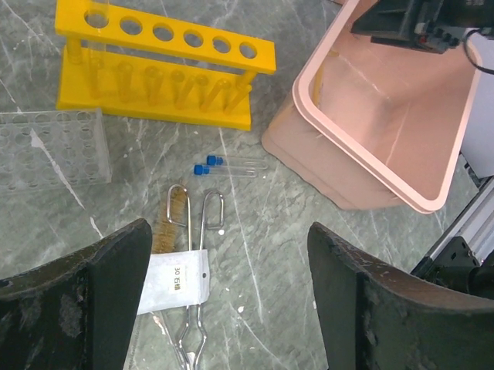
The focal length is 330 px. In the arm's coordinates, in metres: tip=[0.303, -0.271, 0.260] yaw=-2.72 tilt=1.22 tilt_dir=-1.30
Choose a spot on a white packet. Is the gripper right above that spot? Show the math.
White packet: pixel (176, 285)
Spot straight below the gripper: (150, 263)
Gap right in the image: about 0.027 m
Gap up in the image: about -0.024 m
Image right, in the arm's axes = (cos(yaw), sin(yaw)) = (cos(-2.72), sin(-2.72)) = (-0.912, -0.409)
Image up, in the arm's axes = (-sin(yaw), cos(yaw)) = (0.409, -0.912)
Move = gap right * image right + gap up * image up = 0.027 * (-0.912, -0.409) + (-0.024) * (0.409, -0.912) = (-0.034, 0.011) m
Goal = tip + move = (0.303, -0.271) + (-0.034, 0.011) = (0.269, -0.260) m
Length of the move = sqrt((-0.034)^2 + 0.011^2) = 0.036 m
Lined up (within 0.02 m)? 0.036 >= 0.02, so no
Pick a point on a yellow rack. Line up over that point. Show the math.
Yellow rack: pixel (121, 92)
Spot straight below the gripper: (150, 263)
Gap right in the image: about -0.053 m
Gap up in the image: about 0.184 m
Image right, in the arm's axes = (cos(yaw), sin(yaw)) = (cos(-2.72), sin(-2.72)) = (-0.912, -0.409)
Image up, in the arm's axes = (-sin(yaw), cos(yaw)) = (0.409, -0.912)
Move = gap right * image right + gap up * image up = -0.053 * (-0.912, -0.409) + 0.184 * (0.409, -0.912) = (0.124, -0.146) m
Goal = tip + move = (0.303, -0.271) + (0.124, -0.146) = (0.427, -0.417) m
Length of the move = sqrt(0.124^2 + (-0.146)^2) = 0.192 m
Already lined up (within 0.02 m)? 0.192 >= 0.02, so no
